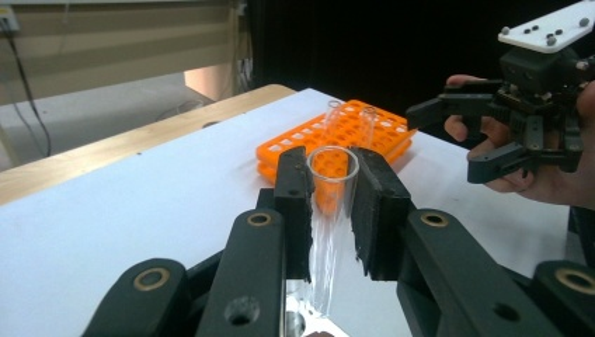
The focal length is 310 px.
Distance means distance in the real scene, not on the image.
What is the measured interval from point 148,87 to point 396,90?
1.83 m

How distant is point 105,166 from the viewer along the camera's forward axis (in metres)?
0.40

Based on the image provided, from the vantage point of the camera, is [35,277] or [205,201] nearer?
[35,277]

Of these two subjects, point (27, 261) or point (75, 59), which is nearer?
point (27, 261)

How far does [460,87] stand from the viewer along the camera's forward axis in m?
0.32

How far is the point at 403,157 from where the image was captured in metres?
0.48

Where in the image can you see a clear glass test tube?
[324, 235]

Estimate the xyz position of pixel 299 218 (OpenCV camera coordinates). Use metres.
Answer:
(0.001, 0.013, 0.080)

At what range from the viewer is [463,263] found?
58 millimetres

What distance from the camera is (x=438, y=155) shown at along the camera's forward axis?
1.644 ft

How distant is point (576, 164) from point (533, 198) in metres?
0.11

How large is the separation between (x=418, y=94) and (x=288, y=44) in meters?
0.69

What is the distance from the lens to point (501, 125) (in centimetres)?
31.0

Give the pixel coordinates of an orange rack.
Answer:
(289, 143)

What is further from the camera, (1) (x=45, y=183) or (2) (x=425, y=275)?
(1) (x=45, y=183)

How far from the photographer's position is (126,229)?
1.035 ft

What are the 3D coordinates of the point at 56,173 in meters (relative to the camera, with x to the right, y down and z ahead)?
(-0.319, 0.006, 0.401)

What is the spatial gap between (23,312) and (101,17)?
1445mm

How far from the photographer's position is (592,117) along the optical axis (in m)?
0.24
